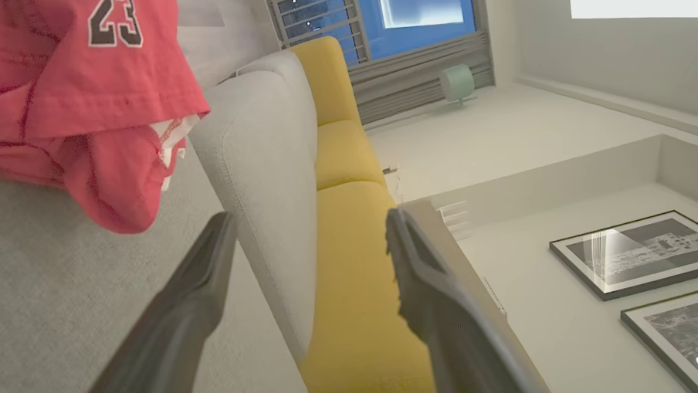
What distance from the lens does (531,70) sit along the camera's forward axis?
12.155 feet

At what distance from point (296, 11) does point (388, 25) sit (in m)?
0.93

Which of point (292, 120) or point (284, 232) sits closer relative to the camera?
point (284, 232)

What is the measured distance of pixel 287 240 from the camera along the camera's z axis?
0.80 metres

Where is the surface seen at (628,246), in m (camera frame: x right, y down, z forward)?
(1.237, 0.223, 1.786)

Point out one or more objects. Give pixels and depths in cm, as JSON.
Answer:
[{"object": "garment", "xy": [6, 49], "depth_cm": 14.4}]

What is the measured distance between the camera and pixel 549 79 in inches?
135.79

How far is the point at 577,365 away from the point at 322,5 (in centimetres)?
349.7

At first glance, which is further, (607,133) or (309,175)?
(607,133)

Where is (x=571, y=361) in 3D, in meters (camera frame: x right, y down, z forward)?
(0.778, 0.580, 1.396)

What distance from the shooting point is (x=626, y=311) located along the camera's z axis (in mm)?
1496

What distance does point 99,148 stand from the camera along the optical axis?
0.583 ft

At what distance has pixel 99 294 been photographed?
0.702 ft

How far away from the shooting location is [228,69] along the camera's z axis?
80.58 inches

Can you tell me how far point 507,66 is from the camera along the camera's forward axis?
3.81 m

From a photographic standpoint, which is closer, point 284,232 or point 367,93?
point 284,232

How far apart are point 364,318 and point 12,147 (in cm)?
91.3

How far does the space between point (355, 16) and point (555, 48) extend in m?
1.78
